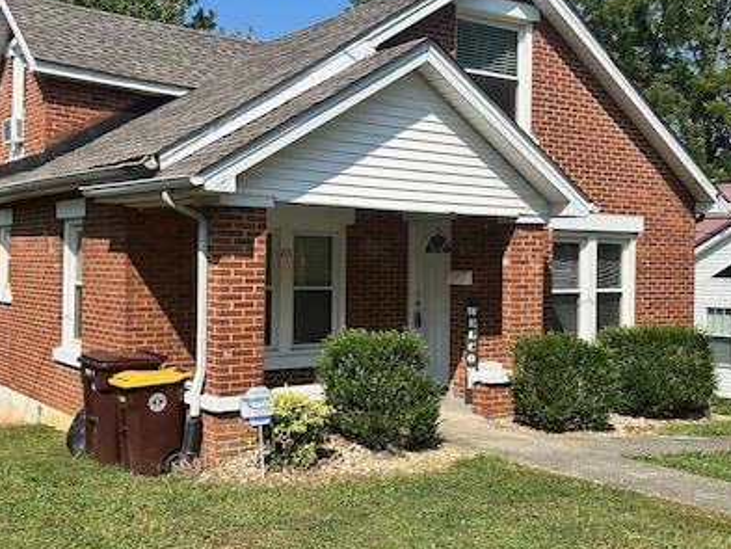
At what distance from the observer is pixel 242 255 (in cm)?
887

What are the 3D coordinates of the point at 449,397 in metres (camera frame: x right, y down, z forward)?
(1.14, 1.67, 12.36)

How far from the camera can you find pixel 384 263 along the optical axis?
12482 mm

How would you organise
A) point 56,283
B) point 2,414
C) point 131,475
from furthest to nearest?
point 2,414
point 56,283
point 131,475

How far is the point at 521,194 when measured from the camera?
10.9m

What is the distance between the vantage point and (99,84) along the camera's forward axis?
45.6ft

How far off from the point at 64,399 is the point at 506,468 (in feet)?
20.1

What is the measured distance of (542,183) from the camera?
1089cm

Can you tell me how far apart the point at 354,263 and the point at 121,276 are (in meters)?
3.25

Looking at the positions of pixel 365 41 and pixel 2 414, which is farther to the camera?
pixel 2 414

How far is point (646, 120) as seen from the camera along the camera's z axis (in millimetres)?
13758

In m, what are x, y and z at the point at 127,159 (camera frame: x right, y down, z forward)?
(-2.52, -1.23, 9.72)

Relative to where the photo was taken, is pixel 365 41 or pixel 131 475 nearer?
pixel 131 475

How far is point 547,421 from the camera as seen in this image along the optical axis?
10824 millimetres

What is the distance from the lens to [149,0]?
1569 inches

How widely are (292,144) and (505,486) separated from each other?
386 centimetres

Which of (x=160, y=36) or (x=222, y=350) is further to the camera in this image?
(x=160, y=36)

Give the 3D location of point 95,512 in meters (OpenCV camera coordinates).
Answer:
(-2.09, 1.85, 7.13)

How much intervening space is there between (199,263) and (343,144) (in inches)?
75.9

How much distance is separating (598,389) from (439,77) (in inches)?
167

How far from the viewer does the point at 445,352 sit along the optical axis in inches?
490

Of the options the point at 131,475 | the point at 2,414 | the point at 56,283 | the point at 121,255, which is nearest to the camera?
the point at 131,475

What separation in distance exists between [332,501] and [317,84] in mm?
4979
